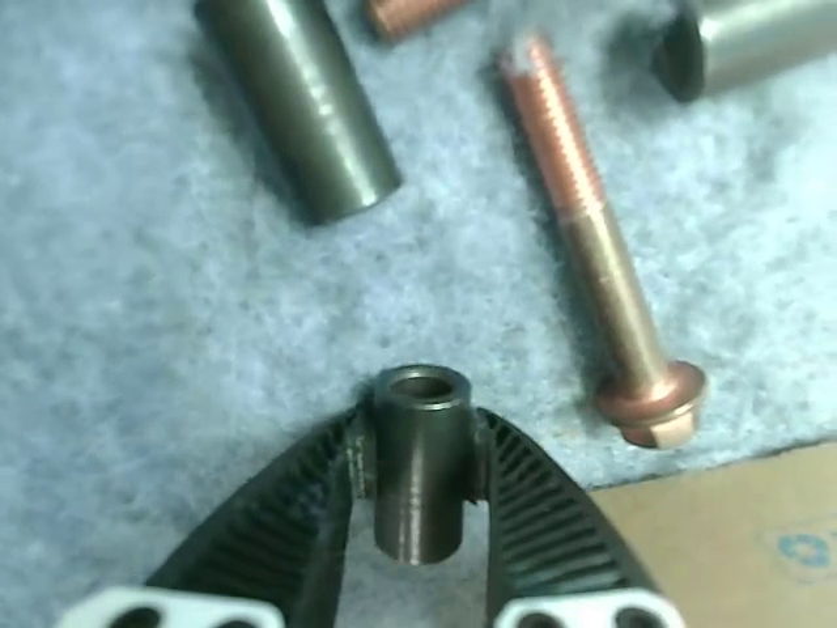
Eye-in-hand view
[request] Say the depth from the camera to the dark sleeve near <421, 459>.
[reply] It's roughly 10.2 centimetres from the lens.
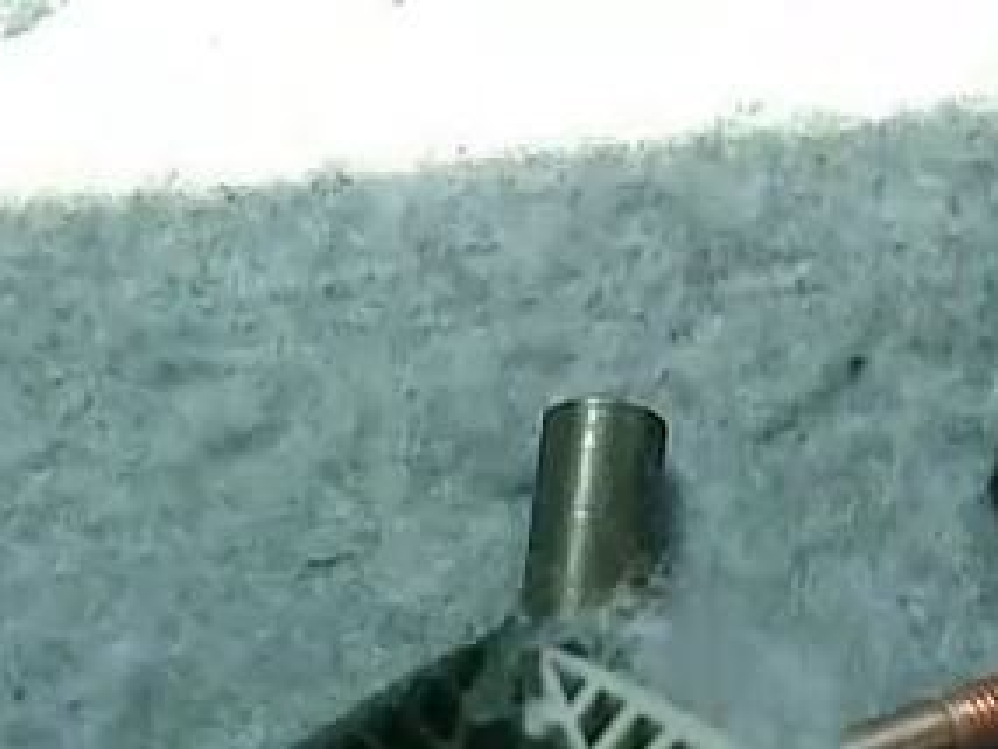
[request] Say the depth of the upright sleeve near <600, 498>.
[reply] It's roughly 21.5 centimetres from the lens.
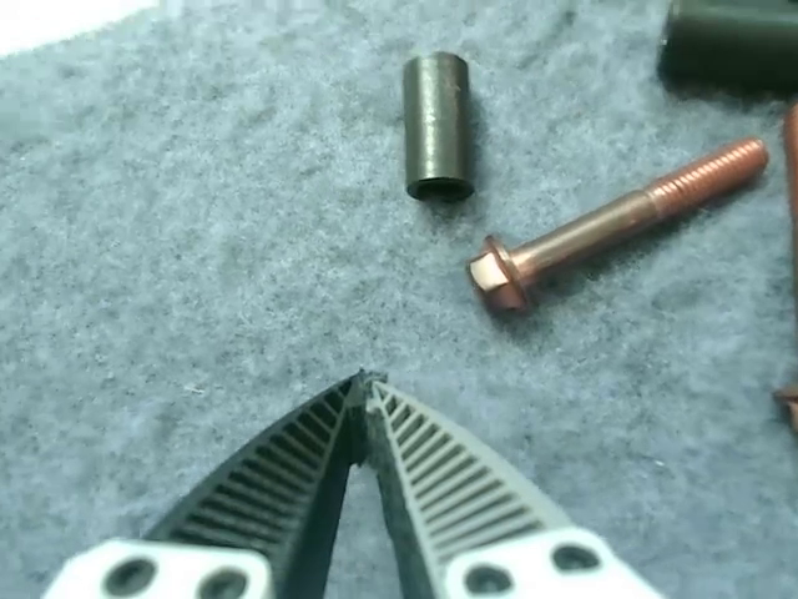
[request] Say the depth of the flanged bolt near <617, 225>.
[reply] It's roughly 13.2 centimetres from the lens.
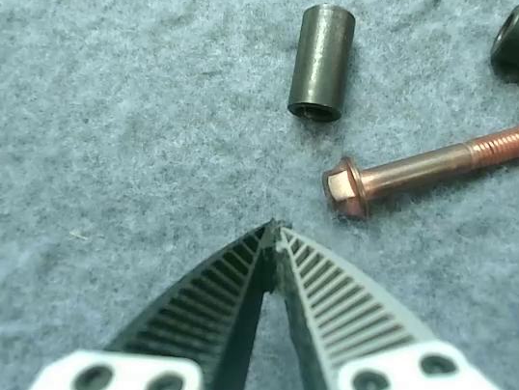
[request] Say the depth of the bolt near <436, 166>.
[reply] It's roughly 13.3 centimetres from the lens.
